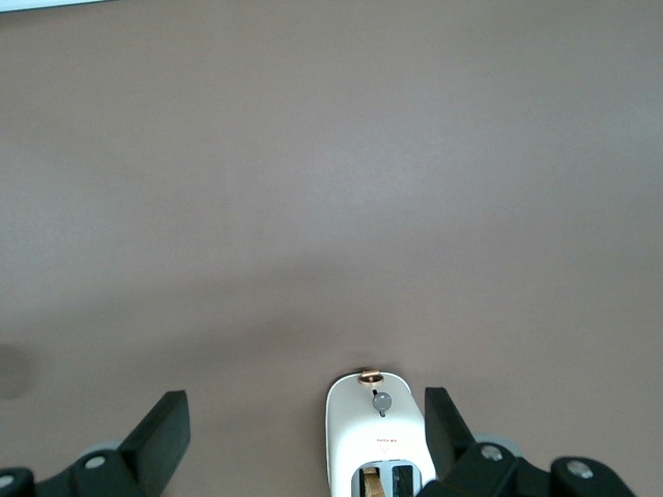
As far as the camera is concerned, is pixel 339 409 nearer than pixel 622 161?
Yes

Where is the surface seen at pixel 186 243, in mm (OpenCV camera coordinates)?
(-226, -10, 615)

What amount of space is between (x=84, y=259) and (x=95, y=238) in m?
0.038

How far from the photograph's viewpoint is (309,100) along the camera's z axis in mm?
604

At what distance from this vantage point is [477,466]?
10.0 cm

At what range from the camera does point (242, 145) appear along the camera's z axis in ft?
1.992

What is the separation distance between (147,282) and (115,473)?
571mm

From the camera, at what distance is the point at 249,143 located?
1.994 feet

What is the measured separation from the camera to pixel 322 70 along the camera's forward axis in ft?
1.973

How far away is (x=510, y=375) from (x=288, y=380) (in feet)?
1.173

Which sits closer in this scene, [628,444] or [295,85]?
[295,85]

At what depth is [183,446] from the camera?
0.478 ft

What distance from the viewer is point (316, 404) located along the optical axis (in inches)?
25.33

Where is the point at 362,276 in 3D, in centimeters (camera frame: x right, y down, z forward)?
(4.3, 4.2, 62.6)

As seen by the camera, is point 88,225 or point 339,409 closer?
point 339,409

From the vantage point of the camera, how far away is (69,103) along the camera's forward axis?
59.2cm

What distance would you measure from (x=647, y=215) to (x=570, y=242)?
13.0 centimetres
